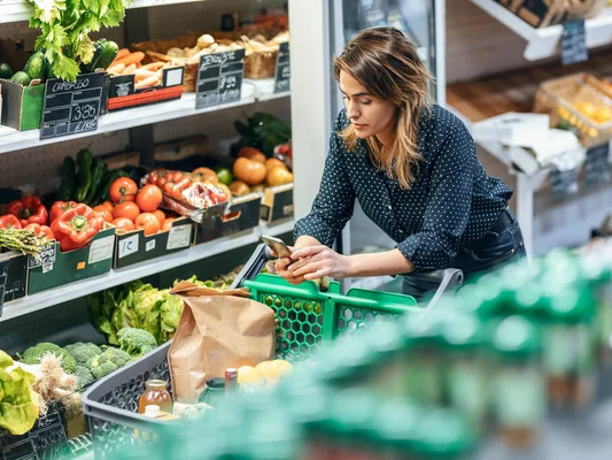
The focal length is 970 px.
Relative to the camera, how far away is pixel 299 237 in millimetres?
2805

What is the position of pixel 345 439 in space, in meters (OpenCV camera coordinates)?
(0.04, 0.20, 0.93)

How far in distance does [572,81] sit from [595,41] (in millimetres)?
291

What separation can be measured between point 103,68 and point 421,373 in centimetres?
263

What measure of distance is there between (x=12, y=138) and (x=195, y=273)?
1.46m

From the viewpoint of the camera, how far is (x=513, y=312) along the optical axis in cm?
111

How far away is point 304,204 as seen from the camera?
3.95 meters

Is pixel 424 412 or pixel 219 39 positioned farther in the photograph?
pixel 219 39

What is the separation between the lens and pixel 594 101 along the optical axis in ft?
16.4

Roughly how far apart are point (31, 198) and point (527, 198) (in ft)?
7.40

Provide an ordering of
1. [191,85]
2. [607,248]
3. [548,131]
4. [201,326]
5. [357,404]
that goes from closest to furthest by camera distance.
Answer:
[357,404] < [607,248] < [201,326] < [191,85] < [548,131]

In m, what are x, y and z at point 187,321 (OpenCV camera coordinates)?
(-0.30, 0.23, 2.41)

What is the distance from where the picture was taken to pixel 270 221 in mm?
4082

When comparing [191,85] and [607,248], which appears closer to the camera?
[607,248]

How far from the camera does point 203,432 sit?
3.31ft

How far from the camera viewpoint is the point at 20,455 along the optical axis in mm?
3013

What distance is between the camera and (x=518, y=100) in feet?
16.1

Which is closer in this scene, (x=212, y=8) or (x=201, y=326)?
(x=201, y=326)

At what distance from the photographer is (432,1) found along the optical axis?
401cm

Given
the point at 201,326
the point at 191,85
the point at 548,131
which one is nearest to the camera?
the point at 201,326

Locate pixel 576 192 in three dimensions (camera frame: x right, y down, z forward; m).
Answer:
(1.61, -0.22, 5.74)

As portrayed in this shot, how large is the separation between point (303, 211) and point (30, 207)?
108 cm

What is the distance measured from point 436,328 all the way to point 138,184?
9.97 feet
